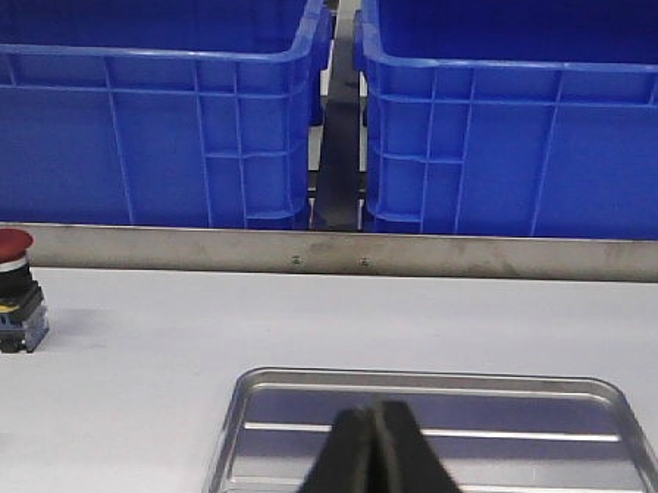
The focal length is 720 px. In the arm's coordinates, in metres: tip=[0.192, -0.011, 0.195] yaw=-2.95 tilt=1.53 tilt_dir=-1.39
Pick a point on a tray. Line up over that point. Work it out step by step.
Tray: at (526, 464)
Going straight down, the gripper lands: below the picture
Error right in the picture ≈ 0.092 m
Error up in the picture ≈ 0.226 m
Picture right, in the arm's axes = (cos(yaw), sin(yaw)) = (cos(-2.95), sin(-2.95)) = (-0.982, -0.190)
Picture up, in the arm's axes = (-sin(yaw), cos(yaw)) = (0.190, -0.982)
Move = error right · picture right + error up · picture up = 0.092 · (-0.982, -0.190) + 0.226 · (0.190, -0.982) = (-0.047, -0.239) m
New position = tip + move = (0.192, -0.011) + (-0.047, -0.239) = (0.145, -0.250) m
Length of the move = √((-0.047)² + (-0.239)²) = 0.244 m
Lined up before moving (within 0.02 m)? 0.244 ≥ 0.02, so no
